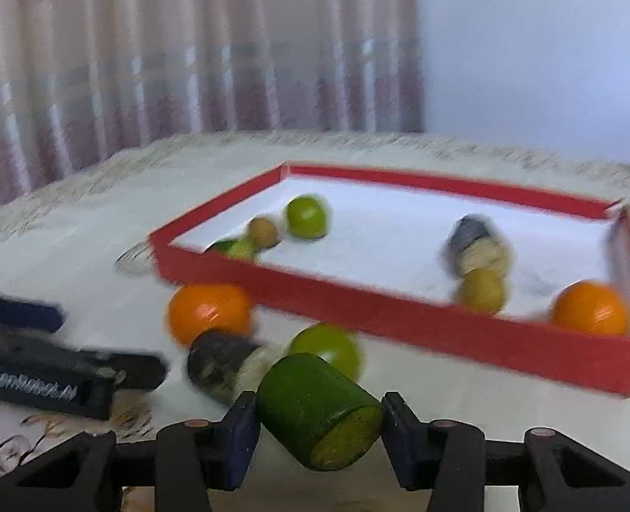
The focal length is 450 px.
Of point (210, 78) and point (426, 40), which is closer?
point (210, 78)

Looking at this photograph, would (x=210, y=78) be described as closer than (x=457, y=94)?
Yes

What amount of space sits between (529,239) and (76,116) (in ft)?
2.96

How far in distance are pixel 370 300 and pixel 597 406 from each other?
0.13 metres

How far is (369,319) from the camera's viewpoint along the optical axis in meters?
0.23

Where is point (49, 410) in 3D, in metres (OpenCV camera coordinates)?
(-0.098, 0.054, 0.137)

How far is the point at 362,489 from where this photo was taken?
0.15 metres

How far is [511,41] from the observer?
1049mm

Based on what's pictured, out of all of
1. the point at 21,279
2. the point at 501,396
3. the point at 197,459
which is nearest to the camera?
the point at 197,459

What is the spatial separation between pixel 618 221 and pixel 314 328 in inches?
10.62

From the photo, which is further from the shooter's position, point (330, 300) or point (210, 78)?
point (210, 78)

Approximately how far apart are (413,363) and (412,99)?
1.30m

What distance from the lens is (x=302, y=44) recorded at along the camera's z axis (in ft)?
3.60

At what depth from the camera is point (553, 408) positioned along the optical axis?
0.18 m

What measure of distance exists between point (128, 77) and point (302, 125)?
1.533 feet

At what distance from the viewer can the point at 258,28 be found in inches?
39.63

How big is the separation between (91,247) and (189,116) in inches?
26.92

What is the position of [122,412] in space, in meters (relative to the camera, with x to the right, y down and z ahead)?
(-0.094, 0.075, 0.196)

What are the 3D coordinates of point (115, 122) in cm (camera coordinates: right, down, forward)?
(-45.0, -31.0, 92.4)

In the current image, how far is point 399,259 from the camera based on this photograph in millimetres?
315

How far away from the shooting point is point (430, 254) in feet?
1.05

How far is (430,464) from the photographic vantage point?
0.284ft

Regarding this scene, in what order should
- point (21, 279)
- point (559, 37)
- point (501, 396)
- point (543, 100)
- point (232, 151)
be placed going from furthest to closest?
point (543, 100), point (559, 37), point (232, 151), point (21, 279), point (501, 396)
